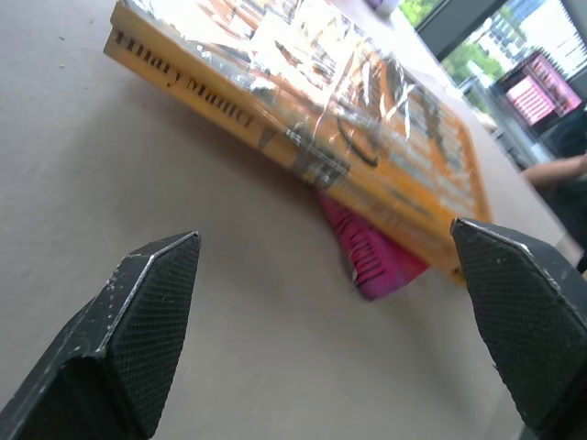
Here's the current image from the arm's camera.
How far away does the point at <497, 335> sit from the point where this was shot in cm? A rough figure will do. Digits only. 8
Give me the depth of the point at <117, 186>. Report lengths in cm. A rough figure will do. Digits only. 14
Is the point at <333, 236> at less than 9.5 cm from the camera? no
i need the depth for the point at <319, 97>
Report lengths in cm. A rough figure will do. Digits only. 18
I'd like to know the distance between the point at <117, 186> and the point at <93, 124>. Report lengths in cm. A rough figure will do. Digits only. 3
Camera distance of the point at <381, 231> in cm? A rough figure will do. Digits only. 19
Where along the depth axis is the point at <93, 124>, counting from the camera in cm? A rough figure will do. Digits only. 14
